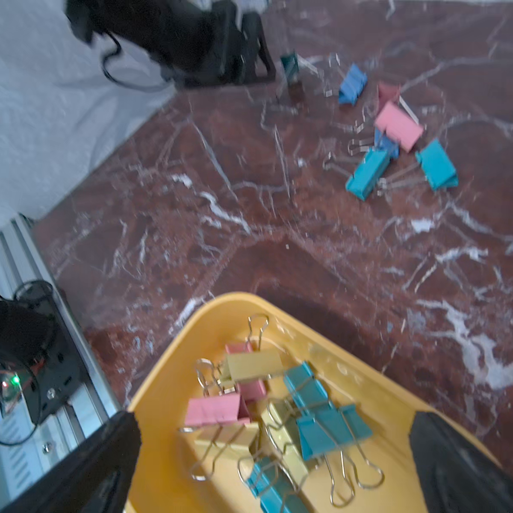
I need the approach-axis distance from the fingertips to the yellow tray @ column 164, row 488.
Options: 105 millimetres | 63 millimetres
63 millimetres
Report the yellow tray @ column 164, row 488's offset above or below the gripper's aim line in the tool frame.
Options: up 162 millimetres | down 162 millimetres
down 162 millimetres
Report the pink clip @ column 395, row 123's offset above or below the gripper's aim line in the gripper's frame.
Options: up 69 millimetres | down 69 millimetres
up 69 millimetres
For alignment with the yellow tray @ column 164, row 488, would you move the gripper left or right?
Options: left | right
left
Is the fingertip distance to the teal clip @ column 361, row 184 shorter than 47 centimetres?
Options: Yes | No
Yes
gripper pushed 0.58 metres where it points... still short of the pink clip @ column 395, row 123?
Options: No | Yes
No
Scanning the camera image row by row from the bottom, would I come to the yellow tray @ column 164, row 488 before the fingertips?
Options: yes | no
yes
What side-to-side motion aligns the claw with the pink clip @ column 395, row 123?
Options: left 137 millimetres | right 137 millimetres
right 137 millimetres
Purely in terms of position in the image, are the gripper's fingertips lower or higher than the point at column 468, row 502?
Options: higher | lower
higher
